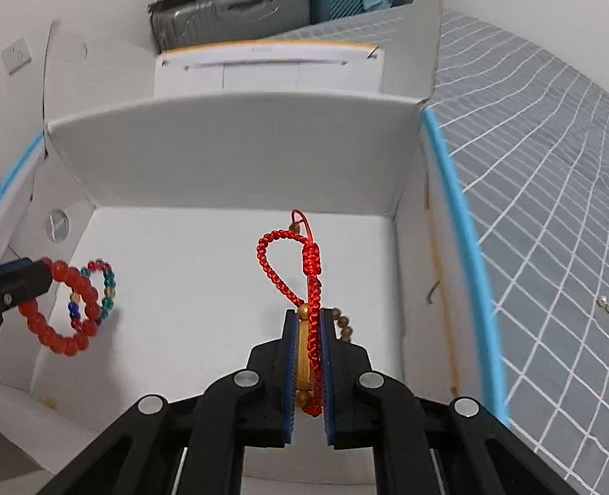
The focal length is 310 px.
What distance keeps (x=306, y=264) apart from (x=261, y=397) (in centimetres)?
7.5

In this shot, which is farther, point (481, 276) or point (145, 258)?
point (145, 258)

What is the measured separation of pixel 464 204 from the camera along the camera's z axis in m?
0.13

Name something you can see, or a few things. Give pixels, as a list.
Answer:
- bed (578, 199)
- red cord bracelet (299, 264)

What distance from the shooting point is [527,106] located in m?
0.48

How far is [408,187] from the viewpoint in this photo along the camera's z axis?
22.3 centimetres

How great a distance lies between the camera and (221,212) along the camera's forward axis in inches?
11.16

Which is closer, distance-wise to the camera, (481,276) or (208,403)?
(208,403)

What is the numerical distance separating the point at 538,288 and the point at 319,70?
1.247 feet

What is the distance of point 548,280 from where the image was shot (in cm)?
23.4

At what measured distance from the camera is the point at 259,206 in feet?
0.92

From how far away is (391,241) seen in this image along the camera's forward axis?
0.851 ft

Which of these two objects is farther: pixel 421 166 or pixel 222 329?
pixel 222 329

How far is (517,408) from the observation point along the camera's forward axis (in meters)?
0.17

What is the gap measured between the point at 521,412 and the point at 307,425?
0.16 meters

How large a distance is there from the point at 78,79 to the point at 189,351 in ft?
1.01

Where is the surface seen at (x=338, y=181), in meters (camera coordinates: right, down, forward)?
(0.027, -0.054, 0.246)

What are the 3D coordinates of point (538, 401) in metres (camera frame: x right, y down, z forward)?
(0.183, 0.122, 0.166)
